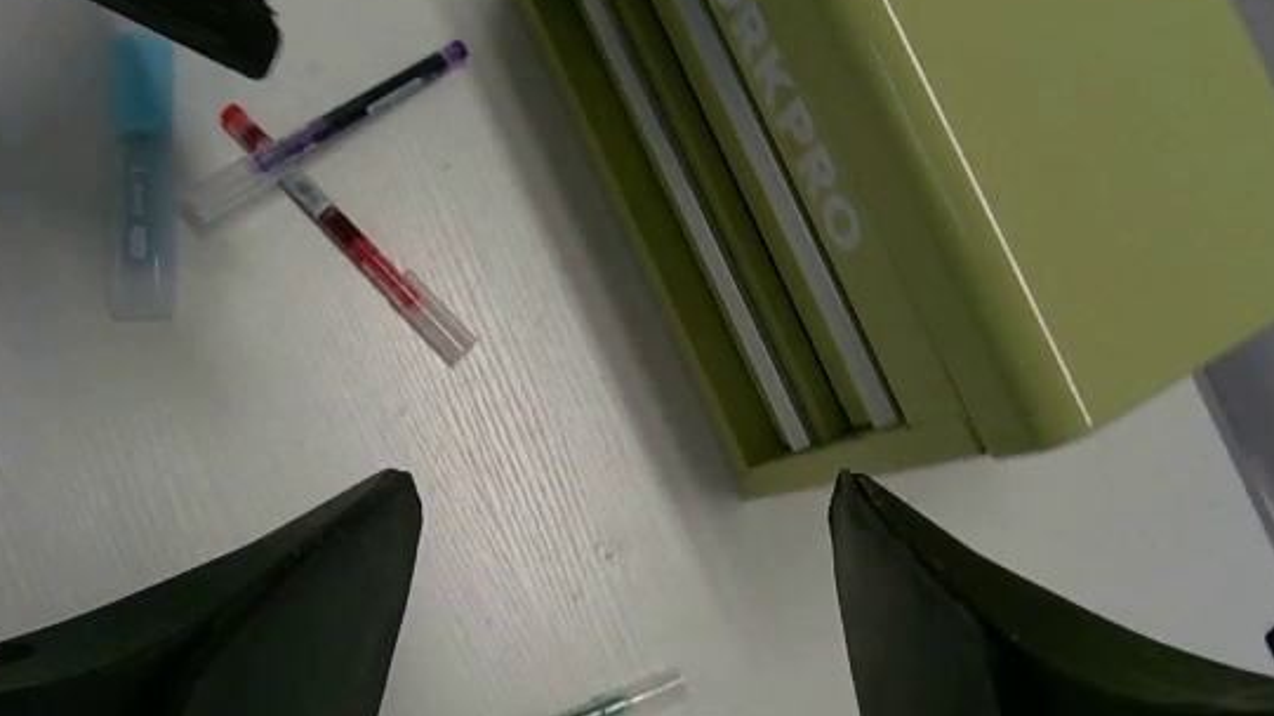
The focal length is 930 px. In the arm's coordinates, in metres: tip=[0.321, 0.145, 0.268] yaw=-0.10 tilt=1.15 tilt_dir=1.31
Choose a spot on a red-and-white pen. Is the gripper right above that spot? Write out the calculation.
Red-and-white pen: pixel (450, 337)
Going straight down, the gripper lands at: (442, 566)
Offset right in the image ~ -0.004 m
Offset up in the image ~ 0.096 m
Image right, in the arm's axes = (cos(yaw), sin(yaw)) = (cos(-0.10), sin(-0.10)) = (0.995, -0.100)
Image up, in the arm's axes = (-sin(yaw), cos(yaw)) = (0.100, 0.995)
Move = offset right * image right + offset up * image up = -0.004 * (0.995, -0.100) + 0.096 * (0.100, 0.995) = (0.006, 0.096) m
New position = tip + move = (0.321, 0.145) + (0.006, 0.096) = (0.327, 0.241) m
Distance to move = sqrt(0.006**2 + 0.096**2) = 0.096 m
Lined up (within 0.02 m)? 0.096 >= 0.02, so no
